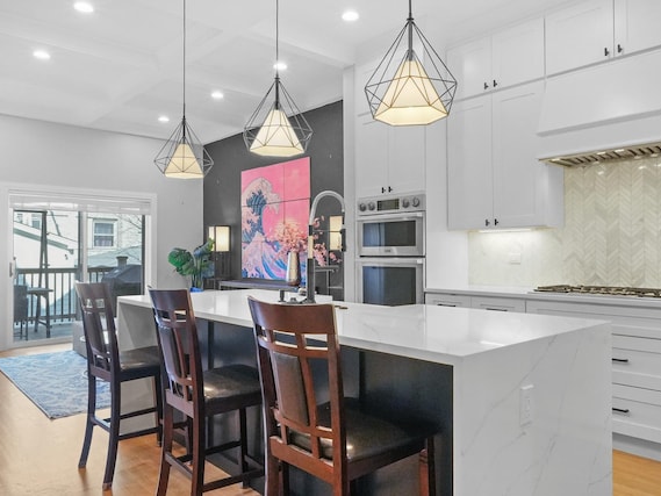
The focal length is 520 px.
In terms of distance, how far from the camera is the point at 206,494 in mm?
2577

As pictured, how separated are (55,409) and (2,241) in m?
3.31

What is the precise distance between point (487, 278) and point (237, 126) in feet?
13.9

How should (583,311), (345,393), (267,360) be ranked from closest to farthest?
(267,360) → (345,393) → (583,311)

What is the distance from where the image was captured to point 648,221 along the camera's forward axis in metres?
3.51

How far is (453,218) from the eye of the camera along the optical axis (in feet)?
14.2

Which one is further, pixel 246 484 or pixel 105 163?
pixel 105 163

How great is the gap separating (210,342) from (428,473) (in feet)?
5.58

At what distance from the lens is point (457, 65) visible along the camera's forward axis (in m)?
4.27

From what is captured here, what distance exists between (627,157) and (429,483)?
115 inches

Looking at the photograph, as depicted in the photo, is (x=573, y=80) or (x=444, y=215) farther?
(x=444, y=215)

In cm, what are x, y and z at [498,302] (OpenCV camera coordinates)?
(120, 39, 367)

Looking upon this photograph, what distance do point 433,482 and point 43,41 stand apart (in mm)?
4565

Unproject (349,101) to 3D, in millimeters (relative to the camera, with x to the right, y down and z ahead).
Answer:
(172, -1352, 4784)

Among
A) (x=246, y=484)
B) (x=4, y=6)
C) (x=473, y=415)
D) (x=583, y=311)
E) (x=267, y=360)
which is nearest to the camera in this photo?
(x=473, y=415)

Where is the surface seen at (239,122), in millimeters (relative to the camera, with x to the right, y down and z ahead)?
(-1219, -1688, 6983)

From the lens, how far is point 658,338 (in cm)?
295

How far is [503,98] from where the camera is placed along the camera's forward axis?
395cm

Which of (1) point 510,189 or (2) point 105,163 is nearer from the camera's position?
(1) point 510,189

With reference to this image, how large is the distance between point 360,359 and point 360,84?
3206 millimetres

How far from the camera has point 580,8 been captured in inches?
138

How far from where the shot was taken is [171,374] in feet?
7.41

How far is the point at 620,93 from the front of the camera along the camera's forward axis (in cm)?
330
